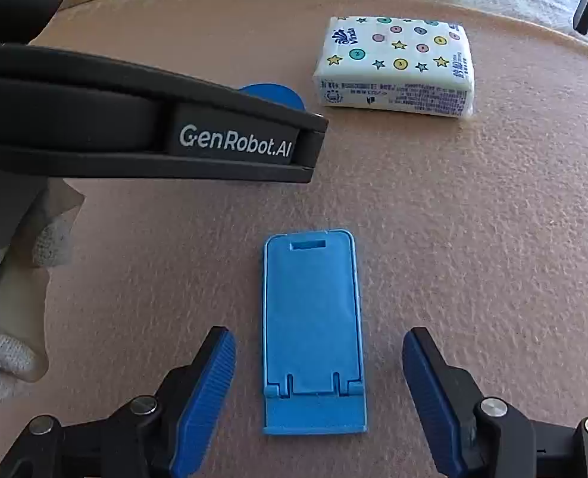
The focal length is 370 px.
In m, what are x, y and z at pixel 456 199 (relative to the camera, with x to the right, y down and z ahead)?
(0.070, -0.017, 0.147)

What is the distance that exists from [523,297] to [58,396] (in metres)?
0.215

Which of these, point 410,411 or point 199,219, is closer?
point 410,411

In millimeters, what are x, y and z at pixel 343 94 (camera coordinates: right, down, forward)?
(23, -69, 165)

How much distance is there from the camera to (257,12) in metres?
0.237

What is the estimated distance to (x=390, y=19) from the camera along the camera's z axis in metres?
0.165

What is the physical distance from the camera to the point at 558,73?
0.552 ft

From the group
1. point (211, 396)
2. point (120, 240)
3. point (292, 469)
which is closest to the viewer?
point (211, 396)

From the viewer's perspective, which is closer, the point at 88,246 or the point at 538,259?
the point at 538,259

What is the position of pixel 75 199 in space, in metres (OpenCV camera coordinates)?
(-0.063, -0.011, 0.092)

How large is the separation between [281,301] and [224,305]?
0.025m

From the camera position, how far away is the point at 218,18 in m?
0.243

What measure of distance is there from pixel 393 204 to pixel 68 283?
0.542ft

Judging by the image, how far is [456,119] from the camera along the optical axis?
6.47 inches

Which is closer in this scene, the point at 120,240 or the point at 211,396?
the point at 211,396

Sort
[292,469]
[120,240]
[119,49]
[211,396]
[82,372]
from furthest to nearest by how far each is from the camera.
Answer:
[119,49]
[120,240]
[82,372]
[292,469]
[211,396]

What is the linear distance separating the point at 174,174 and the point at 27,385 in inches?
6.67

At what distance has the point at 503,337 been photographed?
0.394ft

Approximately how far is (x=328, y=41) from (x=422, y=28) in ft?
0.162

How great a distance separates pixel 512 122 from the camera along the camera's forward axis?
0.158m

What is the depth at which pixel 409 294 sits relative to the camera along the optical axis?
0.441ft

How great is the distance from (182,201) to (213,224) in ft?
0.076

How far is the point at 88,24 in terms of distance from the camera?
30.3 cm
